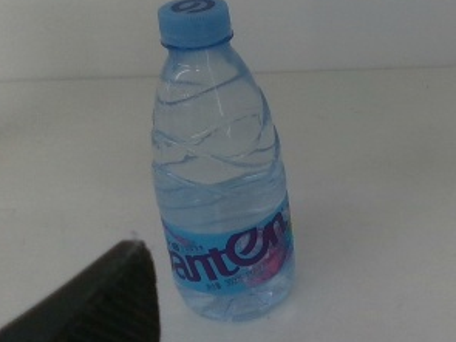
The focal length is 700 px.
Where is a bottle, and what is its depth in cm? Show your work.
Pixel: (220, 189)
Opposite edges: (153, 169), (279, 148)
Span in the image = sqrt((279 - 153)^2 + (169 - 148)^2) = 128 px
Actual span ≈ 6.2 cm
Distance from the camera = focal length * actual span / span in the image = 700 * 6.2 / 128 = 33.9 cm
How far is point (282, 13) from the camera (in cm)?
63.1
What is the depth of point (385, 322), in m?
0.360
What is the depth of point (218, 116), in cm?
31.9
